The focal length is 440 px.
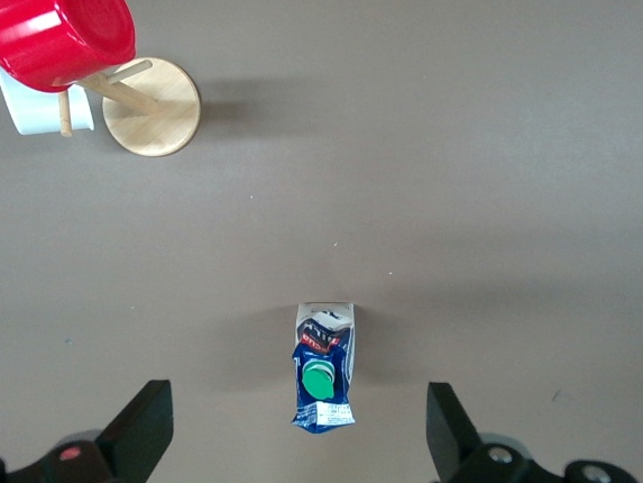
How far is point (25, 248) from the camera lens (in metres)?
0.602

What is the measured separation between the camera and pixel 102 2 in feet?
0.979

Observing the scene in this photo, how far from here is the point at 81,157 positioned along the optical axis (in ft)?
1.923

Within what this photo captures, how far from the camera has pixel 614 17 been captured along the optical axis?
21.84 inches

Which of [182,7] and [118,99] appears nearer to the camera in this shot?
[118,99]

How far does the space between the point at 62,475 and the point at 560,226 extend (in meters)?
0.627

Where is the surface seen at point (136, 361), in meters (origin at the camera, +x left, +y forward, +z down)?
(0.264, 0.620, 0.171)

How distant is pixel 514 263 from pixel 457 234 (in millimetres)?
90

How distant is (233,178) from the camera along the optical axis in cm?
58.7

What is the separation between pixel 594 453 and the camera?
626 millimetres

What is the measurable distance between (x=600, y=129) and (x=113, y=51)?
0.583 metres

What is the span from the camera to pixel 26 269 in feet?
1.986

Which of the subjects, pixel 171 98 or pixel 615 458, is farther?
pixel 615 458

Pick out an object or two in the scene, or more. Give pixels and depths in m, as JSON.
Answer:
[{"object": "white mug", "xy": [37, 109], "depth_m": 0.406}]

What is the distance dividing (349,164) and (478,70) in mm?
208

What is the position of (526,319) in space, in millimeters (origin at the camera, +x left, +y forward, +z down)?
(-288, 603, 109)

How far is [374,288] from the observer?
1.974 ft

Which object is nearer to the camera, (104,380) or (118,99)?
(118,99)
